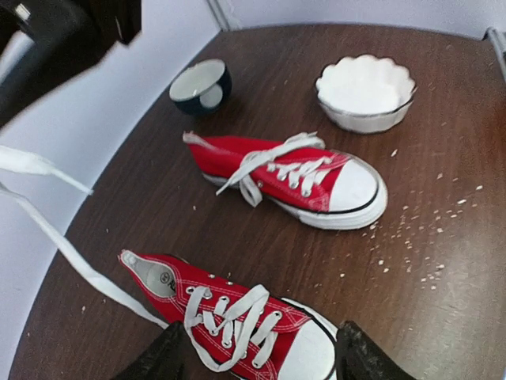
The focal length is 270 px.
How far do the arm's fingertips sit from the shoe located at x=329, y=189? Round it. Around 0.18 metres.
Give me the depth of the white scalloped bowl located at x=366, y=93. Round it. Around 0.35 metres.
To center the gripper's aim on the dark cup located at x=201, y=89, which vertical direction in the camera picture? Up.
Seen from my wrist camera, is the white scalloped bowl located at x=366, y=93 above or below my line, and how far? Round it. 0.08 metres up.
How far to the side of the end effector does the dark cup located at x=201, y=89 lie? Round it. 0.10 metres to the left.
sideways offset the white scalloped bowl located at x=366, y=93 vs gripper
Round it. 0.15 metres to the right.
How much further along its pointing direction must the tool tip go to reach the level of the dark cup located at x=201, y=89? Round it. Around 0.39 metres.
